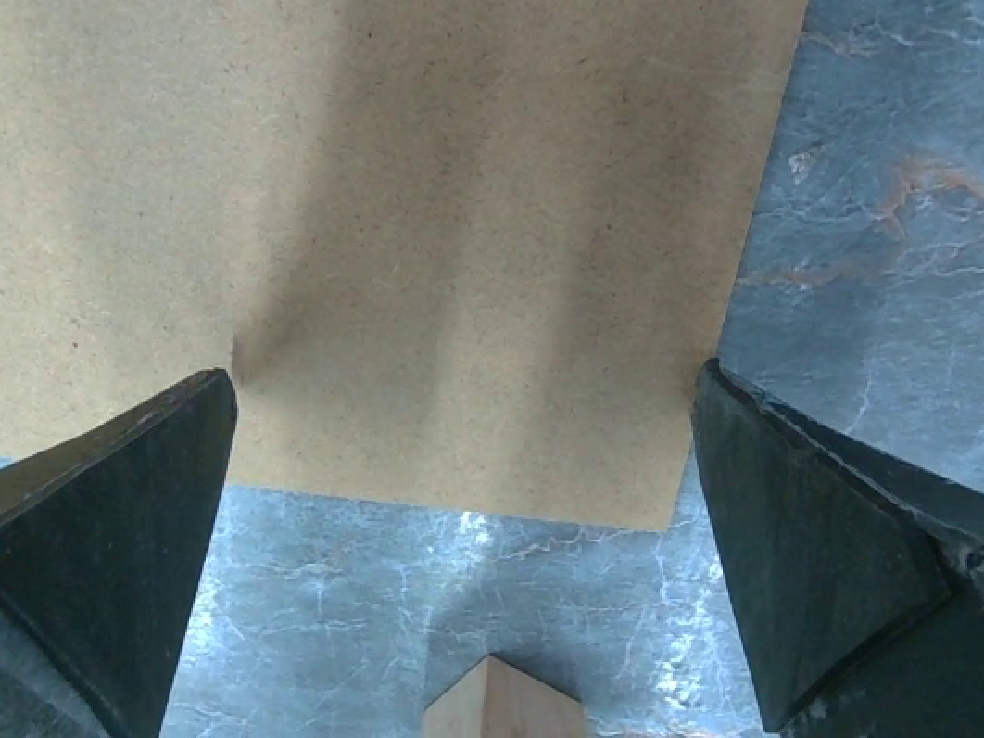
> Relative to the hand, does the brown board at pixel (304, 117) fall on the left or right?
Left
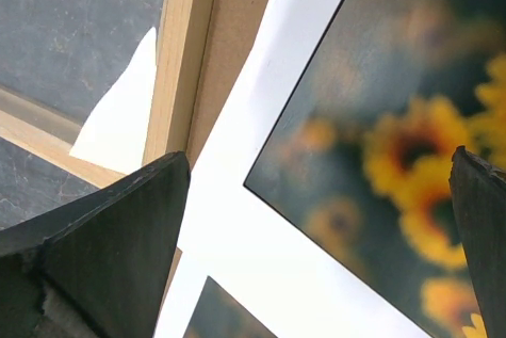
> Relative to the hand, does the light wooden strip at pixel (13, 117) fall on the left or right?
Left
